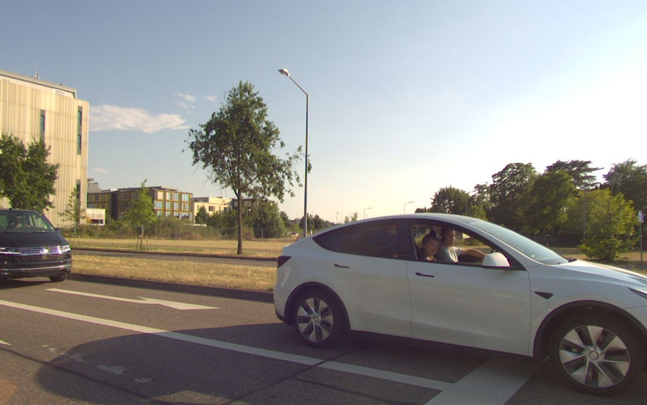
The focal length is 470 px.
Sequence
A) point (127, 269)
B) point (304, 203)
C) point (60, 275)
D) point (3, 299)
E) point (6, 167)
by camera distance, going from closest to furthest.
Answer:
point (3, 299), point (60, 275), point (127, 269), point (304, 203), point (6, 167)

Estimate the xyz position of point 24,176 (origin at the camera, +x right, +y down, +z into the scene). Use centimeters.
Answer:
(-2921, -249, 4504)

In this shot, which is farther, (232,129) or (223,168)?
(223,168)

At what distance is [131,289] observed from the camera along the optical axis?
34.0 feet

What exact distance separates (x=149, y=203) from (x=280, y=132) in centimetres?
1253

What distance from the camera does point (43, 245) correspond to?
11624 mm

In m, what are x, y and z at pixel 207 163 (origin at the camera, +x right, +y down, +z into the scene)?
(-7.52, -2.46, 30.63)

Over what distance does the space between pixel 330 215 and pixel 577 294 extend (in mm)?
2929

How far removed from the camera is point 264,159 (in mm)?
28376

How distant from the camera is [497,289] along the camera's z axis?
14.9 feet

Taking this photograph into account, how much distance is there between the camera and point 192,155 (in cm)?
3066

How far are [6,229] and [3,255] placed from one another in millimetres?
762

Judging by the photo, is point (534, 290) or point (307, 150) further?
point (307, 150)

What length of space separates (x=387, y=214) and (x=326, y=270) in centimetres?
96

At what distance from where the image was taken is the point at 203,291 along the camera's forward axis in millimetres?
10028

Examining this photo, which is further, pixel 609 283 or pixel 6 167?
pixel 6 167

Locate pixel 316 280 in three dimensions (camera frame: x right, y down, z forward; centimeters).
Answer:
(-9, 90, 566)

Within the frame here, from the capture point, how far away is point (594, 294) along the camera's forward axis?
415 cm

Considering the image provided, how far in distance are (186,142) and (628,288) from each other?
28228mm

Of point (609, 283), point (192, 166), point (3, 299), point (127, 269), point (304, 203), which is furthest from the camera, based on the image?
point (192, 166)

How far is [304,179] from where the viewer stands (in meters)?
27.7

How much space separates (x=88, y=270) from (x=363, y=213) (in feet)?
34.3

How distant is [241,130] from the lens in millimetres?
28460
